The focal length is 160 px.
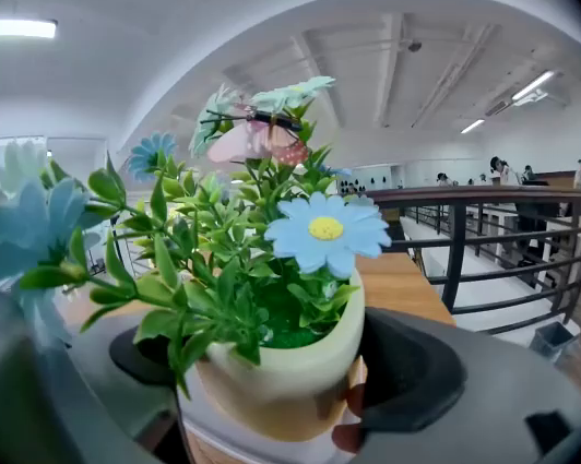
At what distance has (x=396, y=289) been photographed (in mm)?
357

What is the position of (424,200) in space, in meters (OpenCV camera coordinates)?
(0.570, -0.131, 0.593)

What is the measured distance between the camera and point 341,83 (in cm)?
314.7

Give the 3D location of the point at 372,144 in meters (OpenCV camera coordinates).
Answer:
(3.060, -3.188, 5.334)

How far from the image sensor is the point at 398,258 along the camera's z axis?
53.3 centimetres

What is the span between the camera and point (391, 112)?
13.729ft

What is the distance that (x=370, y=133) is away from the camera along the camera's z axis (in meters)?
5.23

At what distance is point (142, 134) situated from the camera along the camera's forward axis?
4.882 ft

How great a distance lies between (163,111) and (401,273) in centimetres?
234.8

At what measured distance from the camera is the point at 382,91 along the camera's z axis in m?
3.19

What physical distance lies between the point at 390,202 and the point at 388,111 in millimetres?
5741

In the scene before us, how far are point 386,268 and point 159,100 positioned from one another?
2.20 metres

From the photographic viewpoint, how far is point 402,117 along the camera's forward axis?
4339mm

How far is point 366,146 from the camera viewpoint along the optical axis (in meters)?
5.43

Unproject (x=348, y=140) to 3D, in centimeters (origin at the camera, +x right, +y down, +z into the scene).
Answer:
(220.6, -340.2, 553.2)

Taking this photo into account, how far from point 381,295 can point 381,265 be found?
0.558 ft
